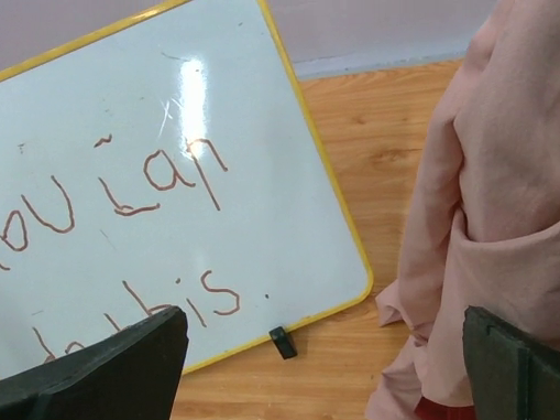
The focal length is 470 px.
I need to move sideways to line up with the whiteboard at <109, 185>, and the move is 18cm left.
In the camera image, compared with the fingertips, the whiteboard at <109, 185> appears higher.
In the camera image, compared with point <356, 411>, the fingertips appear higher.
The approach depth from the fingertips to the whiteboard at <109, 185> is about 20cm.
